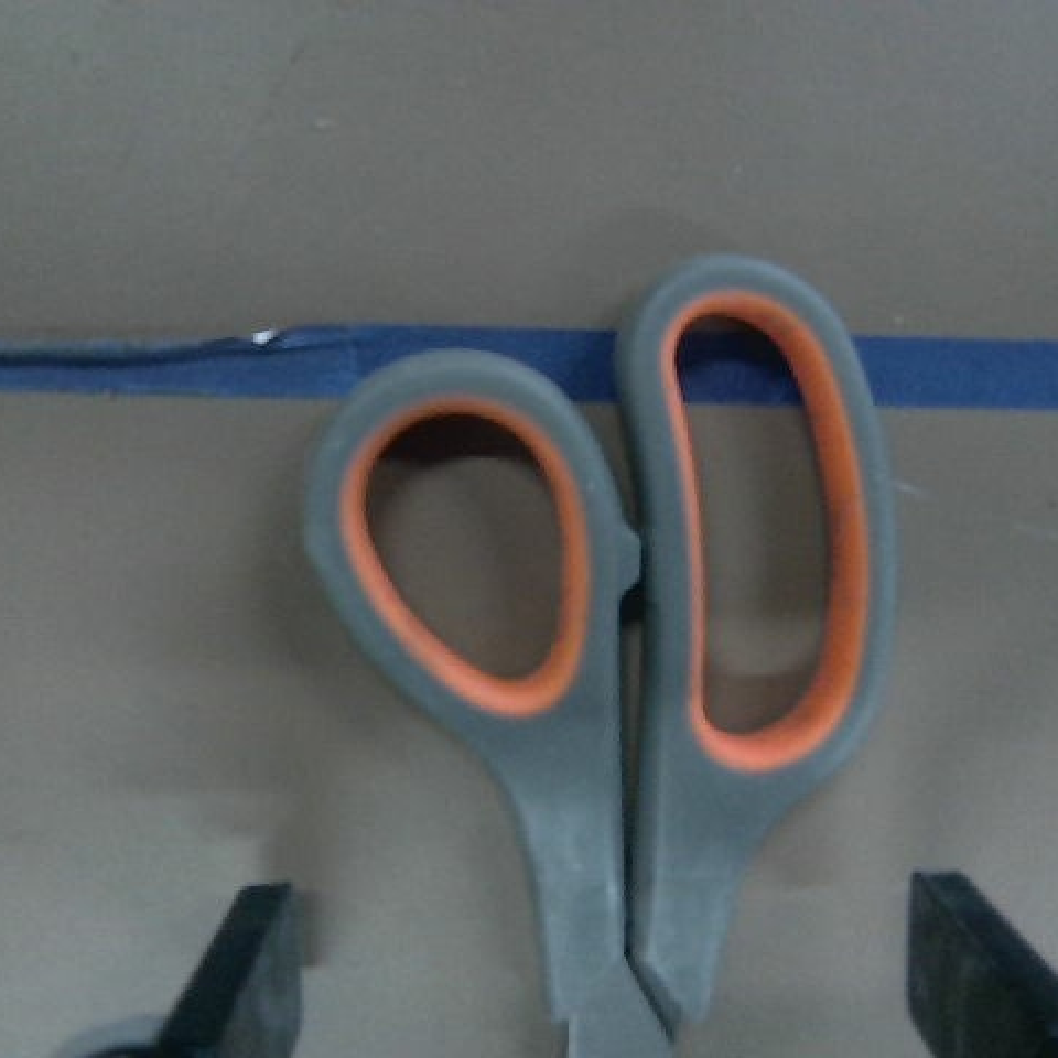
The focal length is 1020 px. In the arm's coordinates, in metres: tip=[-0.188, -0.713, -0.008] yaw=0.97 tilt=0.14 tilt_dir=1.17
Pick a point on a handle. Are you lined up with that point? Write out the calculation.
Handle: at (715, 787)
Where the gripper would land: (596, 901)
Offset right in the picture: about 0.012 m
Offset up in the picture: about 0.024 m
Picture right, in the arm's axes = (cos(yaw), sin(yaw)) = (cos(0.97), sin(0.97)) = (0.565, 0.825)
Picture up, in the arm's axes = (-sin(yaw), cos(yaw)) = (-0.825, 0.565)
Move = offset right * picture right + offset up * picture up = 0.012 * (0.565, 0.825) + 0.024 * (-0.825, 0.565) = (-0.013, 0.023) m
New position = tip + move = (-0.188, -0.713) + (-0.013, 0.023) = (-0.201, -0.690) m
Distance to move = sqrt((-0.013)^2 + 0.023^2) = 0.026 m
Lined up (within 0.02 m)? 0.026 >= 0.02, so no
